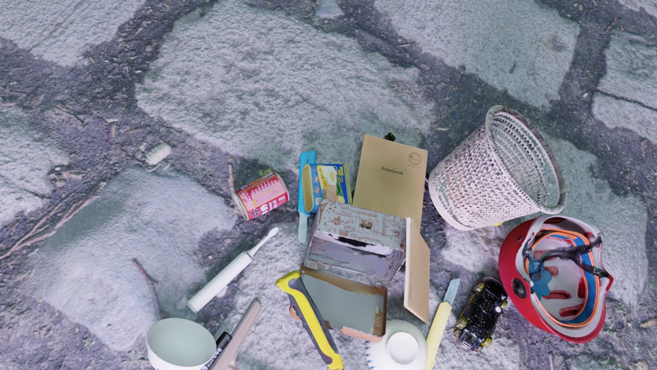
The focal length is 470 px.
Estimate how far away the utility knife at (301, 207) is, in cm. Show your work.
Opposite edges: (308, 151), (300, 243)
Real span across the view ≈ 19.1 cm
Span in the image = √((308 − 300)² + (243 − 151)²) = 92 px
Distance from the camera = focal length × real span / span in the image = 470 × 19.1 / 92 = 97.6 cm
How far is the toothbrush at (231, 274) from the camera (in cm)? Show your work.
Opposite edges: (190, 308), (279, 228)
Real span across the view ≈ 22.7 cm
Span in the image = √((279 − 190)² + (308 − 228)²) = 120 px
Distance from the camera = focal length × real span / span in the image = 470 × 22.7 / 120 = 88.9 cm
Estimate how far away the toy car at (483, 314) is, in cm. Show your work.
Opposite edges: (499, 281), (465, 349)
Real span across the view ≈ 14.9 cm
Span in the image = √((499 − 465)² + (349 − 281)²) = 76 px
Distance from the camera = focal length × real span / span in the image = 470 × 14.9 / 76 = 92.1 cm
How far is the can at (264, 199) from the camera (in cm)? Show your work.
Opposite edges: (238, 207), (285, 184)
Real span across the view ≈ 10.3 cm
Span in the image = √((285 − 238)² + (207 − 184)²) = 52 px
Distance from the camera = focal length × real span / span in the image = 470 × 10.3 / 52 = 93.1 cm
